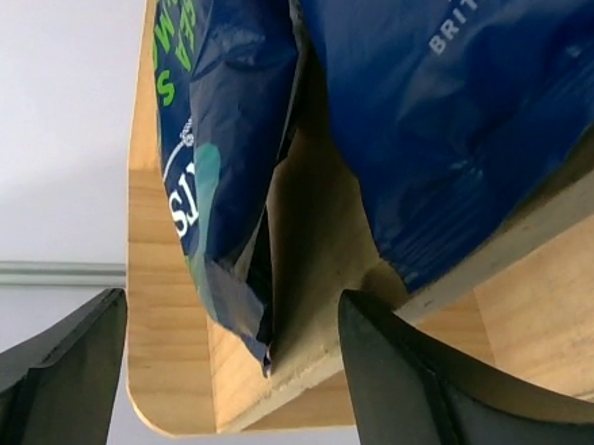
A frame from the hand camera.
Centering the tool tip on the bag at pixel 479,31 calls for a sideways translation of 36 mm right.
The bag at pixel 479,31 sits 75 mm from the camera.
